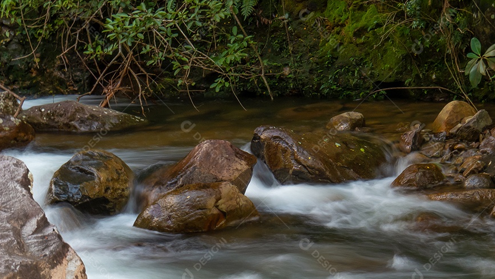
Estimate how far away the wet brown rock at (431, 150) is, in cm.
689.8
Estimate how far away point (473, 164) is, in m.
6.227
